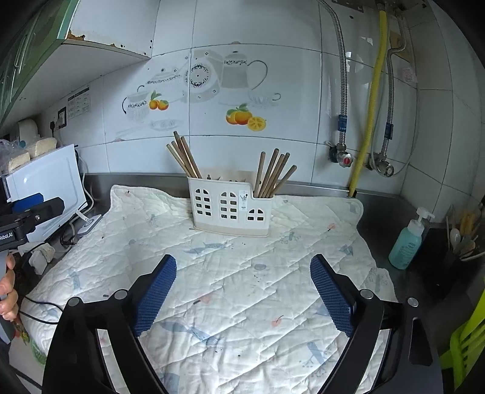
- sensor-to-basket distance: 41.5 centimetres.
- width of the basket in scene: 18.6 centimetres.
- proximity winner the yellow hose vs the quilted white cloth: The quilted white cloth.
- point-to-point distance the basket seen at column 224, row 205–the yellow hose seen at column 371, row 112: 41.8 centimetres.
